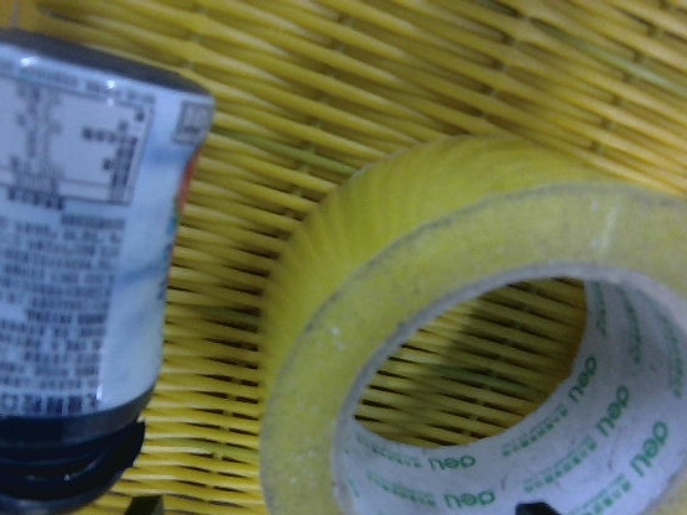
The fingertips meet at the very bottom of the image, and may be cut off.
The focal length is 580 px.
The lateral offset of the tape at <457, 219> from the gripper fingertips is 0.016 metres to the right.
